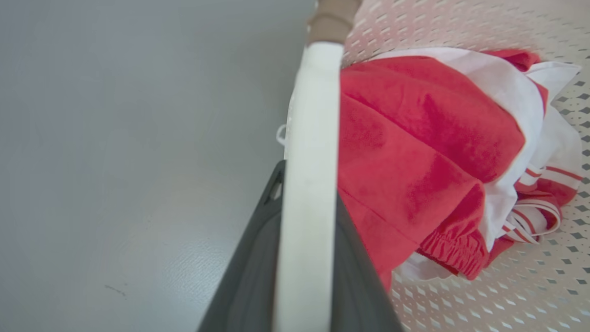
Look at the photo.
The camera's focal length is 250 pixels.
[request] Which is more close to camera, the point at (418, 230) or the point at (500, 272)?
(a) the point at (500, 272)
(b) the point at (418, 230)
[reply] b
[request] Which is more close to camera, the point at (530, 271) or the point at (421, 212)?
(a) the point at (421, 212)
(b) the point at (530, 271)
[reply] a
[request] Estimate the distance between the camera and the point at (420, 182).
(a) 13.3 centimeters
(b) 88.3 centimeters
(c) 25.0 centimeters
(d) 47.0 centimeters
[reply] a
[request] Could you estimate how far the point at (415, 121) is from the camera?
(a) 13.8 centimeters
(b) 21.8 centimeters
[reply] a
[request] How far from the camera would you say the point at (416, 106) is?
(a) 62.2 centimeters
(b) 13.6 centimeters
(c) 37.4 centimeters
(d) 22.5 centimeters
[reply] b
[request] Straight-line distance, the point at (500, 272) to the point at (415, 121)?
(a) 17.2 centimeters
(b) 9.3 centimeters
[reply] a
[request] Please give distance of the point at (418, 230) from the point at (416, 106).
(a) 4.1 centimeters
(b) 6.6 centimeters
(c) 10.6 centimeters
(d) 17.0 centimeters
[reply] b
